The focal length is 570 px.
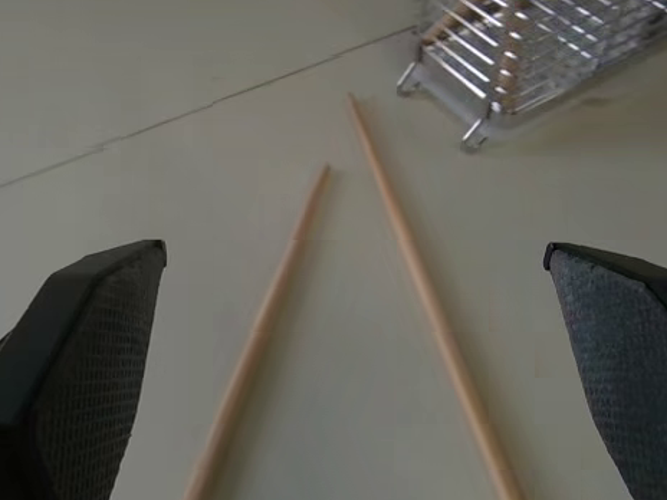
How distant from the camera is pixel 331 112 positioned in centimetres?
32.1

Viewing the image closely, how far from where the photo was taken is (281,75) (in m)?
0.343

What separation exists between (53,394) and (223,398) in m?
0.171

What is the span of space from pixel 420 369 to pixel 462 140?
0.134 metres

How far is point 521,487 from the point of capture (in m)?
0.205

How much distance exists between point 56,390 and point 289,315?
0.186 m

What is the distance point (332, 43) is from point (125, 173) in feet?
0.512

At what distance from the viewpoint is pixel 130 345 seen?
8.4 cm

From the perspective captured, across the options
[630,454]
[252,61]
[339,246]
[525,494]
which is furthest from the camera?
[252,61]

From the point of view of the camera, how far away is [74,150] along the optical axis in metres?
0.311

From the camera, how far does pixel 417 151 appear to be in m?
0.302

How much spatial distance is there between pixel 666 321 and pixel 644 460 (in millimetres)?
20

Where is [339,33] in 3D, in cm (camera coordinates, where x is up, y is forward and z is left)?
(14.1, 36.5, -0.4)

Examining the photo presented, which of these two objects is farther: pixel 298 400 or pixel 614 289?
pixel 298 400

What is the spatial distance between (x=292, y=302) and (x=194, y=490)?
84mm

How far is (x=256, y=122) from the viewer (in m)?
0.319

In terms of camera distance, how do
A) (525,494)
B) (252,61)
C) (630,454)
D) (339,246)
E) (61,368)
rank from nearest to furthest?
(61,368)
(630,454)
(525,494)
(339,246)
(252,61)

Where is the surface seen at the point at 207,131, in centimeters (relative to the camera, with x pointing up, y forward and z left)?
(6.7, 31.6, 7.1)

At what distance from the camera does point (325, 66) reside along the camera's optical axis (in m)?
0.346

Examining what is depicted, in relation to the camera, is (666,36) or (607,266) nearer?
(607,266)

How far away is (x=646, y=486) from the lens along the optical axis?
0.256ft

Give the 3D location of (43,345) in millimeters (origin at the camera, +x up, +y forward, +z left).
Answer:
(-11, 63, 32)

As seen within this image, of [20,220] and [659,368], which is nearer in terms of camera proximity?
[659,368]
